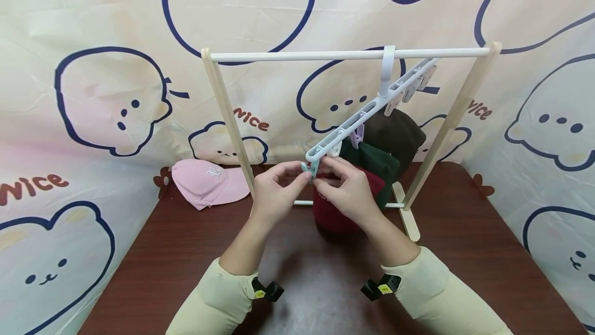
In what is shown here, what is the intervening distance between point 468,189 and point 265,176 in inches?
25.98

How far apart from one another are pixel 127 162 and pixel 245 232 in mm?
425

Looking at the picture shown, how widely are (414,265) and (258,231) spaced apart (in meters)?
0.231

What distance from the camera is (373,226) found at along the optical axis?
338 millimetres

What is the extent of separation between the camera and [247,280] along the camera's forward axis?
0.340 m

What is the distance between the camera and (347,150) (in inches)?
18.48

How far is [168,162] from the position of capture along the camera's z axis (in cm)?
69.6

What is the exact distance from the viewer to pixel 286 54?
0.456m

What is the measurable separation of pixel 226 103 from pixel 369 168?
30.1 centimetres

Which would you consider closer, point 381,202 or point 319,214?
point 381,202

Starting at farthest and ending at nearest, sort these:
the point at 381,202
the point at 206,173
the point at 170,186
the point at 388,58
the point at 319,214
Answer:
the point at 170,186, the point at 206,173, the point at 319,214, the point at 381,202, the point at 388,58

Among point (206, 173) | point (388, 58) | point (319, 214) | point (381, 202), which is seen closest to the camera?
point (388, 58)

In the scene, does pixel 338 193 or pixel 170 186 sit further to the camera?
pixel 170 186

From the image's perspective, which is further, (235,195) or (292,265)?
(235,195)

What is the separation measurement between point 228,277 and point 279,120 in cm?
41.5

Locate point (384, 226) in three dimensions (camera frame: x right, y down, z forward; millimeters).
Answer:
(125, 99, 339)

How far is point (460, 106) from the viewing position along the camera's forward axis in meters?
0.384

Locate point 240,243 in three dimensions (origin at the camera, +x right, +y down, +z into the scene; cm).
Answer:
(-9.6, 12.7, 33.9)

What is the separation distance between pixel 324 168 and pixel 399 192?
382 mm

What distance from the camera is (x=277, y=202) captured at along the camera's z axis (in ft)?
1.101

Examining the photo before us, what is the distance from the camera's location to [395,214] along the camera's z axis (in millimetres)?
632

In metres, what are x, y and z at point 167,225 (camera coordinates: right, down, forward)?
(-0.369, 0.174, 0.606)

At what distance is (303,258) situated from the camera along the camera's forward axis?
540 mm
